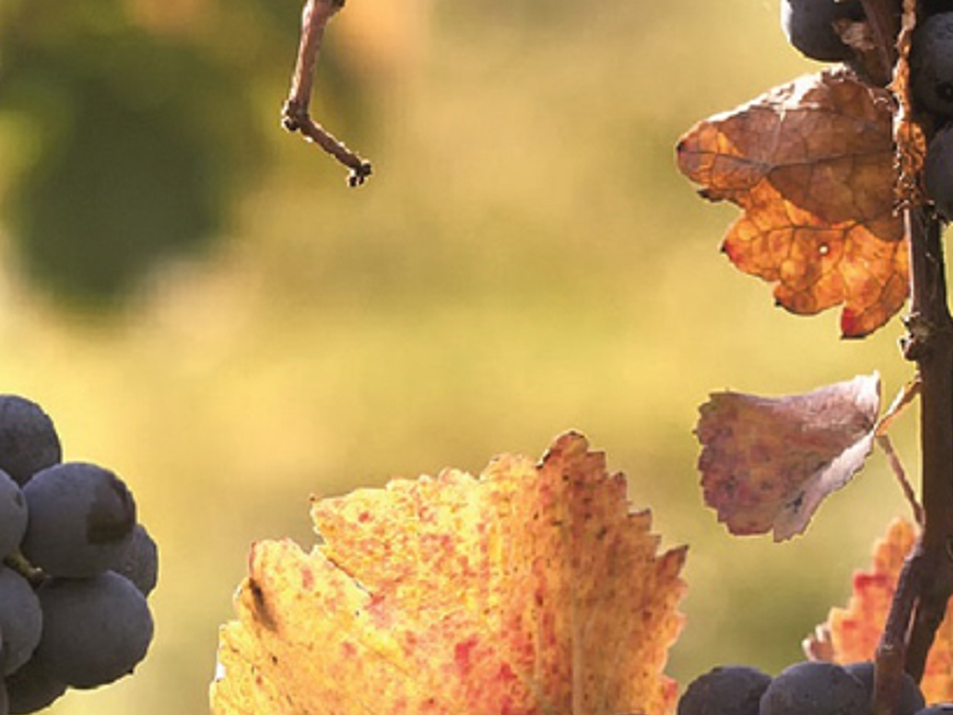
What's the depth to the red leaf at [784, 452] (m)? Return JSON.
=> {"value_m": 0.502}
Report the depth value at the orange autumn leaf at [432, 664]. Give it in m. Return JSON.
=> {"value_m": 0.493}
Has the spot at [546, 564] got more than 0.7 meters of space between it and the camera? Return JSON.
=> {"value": false}
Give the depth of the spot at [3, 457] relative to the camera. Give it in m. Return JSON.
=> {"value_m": 0.441}
